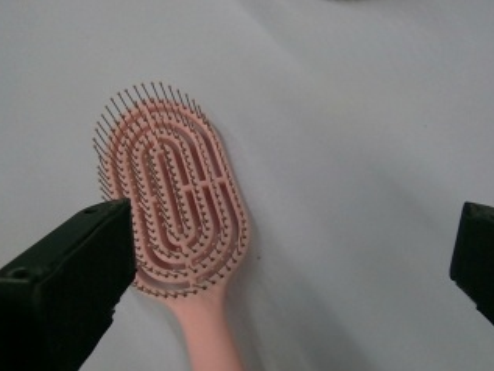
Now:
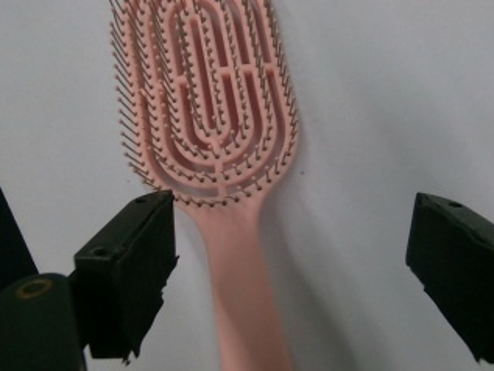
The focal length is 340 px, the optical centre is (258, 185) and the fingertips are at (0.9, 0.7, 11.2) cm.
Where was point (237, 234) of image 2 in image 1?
[208, 317]
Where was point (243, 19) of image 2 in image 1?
[198, 148]
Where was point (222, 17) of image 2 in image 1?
[181, 149]
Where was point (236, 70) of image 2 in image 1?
[195, 186]
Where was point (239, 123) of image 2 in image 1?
[201, 227]
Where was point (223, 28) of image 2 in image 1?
[183, 157]
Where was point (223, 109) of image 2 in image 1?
[188, 217]
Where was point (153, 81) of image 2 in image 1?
[132, 204]
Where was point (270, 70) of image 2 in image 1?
[222, 182]
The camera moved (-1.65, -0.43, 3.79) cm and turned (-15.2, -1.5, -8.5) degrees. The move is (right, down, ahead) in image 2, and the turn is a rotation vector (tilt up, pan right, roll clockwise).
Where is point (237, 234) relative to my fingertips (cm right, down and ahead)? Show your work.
In image 1: (208, 317)
Lens distortion: small
Corrected for the turn = (208, 317) rotated by (15.2, 1.5, 8.5) degrees = (208, 213)
Shift in x = 208 - 237 = -29 px
Pixels from centre = 208 - 258 = -50 px
Depth = (focal length * move right - pixels from centre * move ahead) / shift = (340 * (-1.65) - (-50) * 3.79) / (-29) = (-561 - (-189.5)) / (-29) = -371.5 / (-29) = 12.8 cm
Right of the camera = (x - centre x) * depth / focal length = (237 - 258) * 12.8 / 340 = -0.8 cm
Down from the camera = (y - centre y) * depth / focal length = (234 - 185) * 12.8 / 340 = 1.8 cm
From the fingertips = (right, down, depth) - fingertips = (-0.8, 1.8, 12.8) - (0.9, 0.7, 11.2) = (-1.7, 1.1, 1.6) cm
Is that point where the fingertips would close? maybe
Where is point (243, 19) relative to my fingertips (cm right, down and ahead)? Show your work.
In image 1: (198, 148)
Lens distortion: small
Corrected for the turn = (198, 148) rotated by (15.2, 1.5, 8.5) degrees = (217, 44)
Shift in x = 217 - 243 = -26 px
Pixels from centre = 217 - 258 = -41 px
Depth = (focal length * move right - pixels from centre * move ahead) / shift = (340 * (-1.65) - (-41) * 3.79) / (-26) = (-561 - (-155.39)) / (-26) = -405.61 / (-26) = 15.6 cm
Right of the camera = (x - centre x) * depth / focal length = (243 - 258) * 15.6 / 340 = -0.7 cm
Down from the camera = (y - centre y) * depth / focal length = (19 - 185) * 15.6 / 340 = -7.6 cm
From the fingertips = (right, down, depth) - fingertips = (-0.7, -7.6, 15.6) - (0.9, 0.7, 11.2) = (-1.6, -8.3, 4.4) cm
Is that point where the fingertips would close? no
